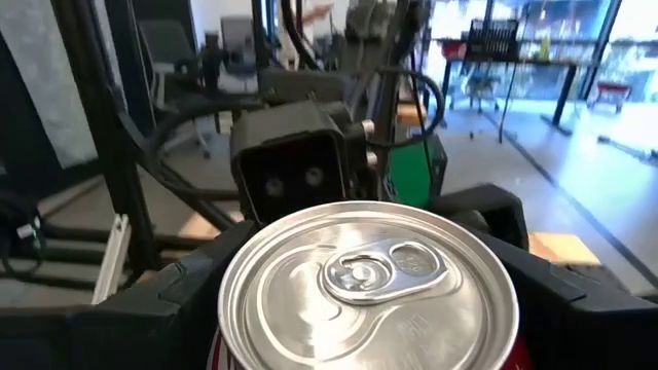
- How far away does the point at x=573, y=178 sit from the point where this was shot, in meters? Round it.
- Somewhere near 2.72 m.
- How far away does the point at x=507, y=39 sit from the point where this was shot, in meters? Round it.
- Somewhere near 3.47 m.
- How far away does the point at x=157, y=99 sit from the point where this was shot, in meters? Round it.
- Somewhere near 3.09 m.
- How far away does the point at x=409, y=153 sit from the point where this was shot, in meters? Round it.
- Somewhere near 1.51 m.
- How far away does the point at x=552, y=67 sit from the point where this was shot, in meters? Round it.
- Somewhere near 3.73 m.
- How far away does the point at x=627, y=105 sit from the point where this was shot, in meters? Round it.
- Somewhere near 3.74 m.
